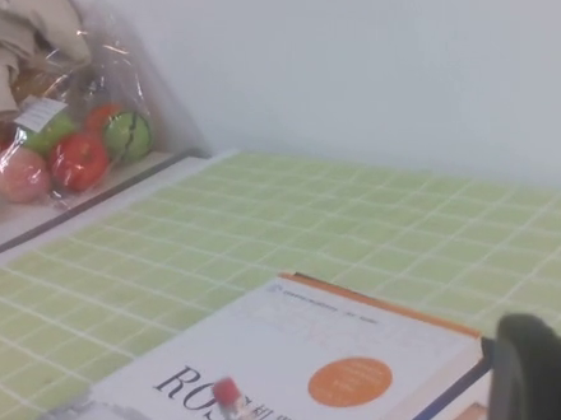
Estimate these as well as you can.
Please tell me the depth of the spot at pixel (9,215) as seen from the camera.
106.6 cm

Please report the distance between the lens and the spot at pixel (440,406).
45.2 cm

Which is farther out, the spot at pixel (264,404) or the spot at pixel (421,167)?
the spot at pixel (421,167)

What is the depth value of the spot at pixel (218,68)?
106.8 cm

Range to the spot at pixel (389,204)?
81.0 cm

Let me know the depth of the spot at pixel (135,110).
121.8 cm

